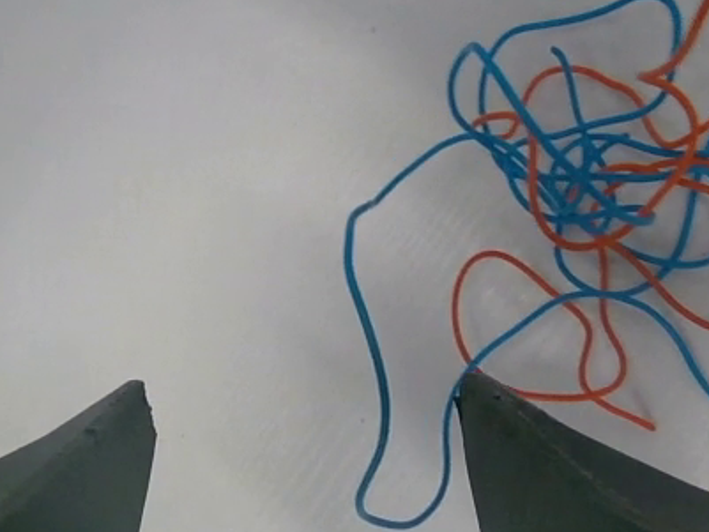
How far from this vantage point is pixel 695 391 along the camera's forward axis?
0.185 meters

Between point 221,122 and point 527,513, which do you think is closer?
point 527,513

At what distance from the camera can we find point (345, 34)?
237mm

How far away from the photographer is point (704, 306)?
0.187 metres

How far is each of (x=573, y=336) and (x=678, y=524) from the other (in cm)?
12.9

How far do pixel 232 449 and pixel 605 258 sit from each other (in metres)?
0.137

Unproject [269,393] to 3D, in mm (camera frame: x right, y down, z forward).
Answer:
(-29, 44, 234)

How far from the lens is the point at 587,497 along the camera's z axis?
0.083m

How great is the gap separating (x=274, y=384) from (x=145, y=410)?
0.101m

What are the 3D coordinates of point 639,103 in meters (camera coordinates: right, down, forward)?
(0.079, -0.045, 0.199)

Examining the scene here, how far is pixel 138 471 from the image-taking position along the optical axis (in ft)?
0.415

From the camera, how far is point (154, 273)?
258 millimetres

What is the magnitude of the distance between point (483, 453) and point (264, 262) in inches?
5.07

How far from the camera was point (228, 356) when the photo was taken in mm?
242

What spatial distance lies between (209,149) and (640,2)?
0.146m

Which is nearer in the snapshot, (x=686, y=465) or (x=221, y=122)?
(x=686, y=465)

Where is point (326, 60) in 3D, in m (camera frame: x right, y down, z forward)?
(-0.010, -0.069, 0.239)

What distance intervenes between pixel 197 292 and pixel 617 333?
0.466 feet

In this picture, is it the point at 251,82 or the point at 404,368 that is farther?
the point at 251,82

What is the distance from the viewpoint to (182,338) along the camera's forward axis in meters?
0.250

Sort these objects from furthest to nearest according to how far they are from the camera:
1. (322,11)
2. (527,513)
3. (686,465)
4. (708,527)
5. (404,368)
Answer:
(322,11) → (404,368) → (686,465) → (527,513) → (708,527)

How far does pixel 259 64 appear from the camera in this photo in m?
0.250

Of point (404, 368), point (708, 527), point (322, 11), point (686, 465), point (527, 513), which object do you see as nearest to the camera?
point (708, 527)
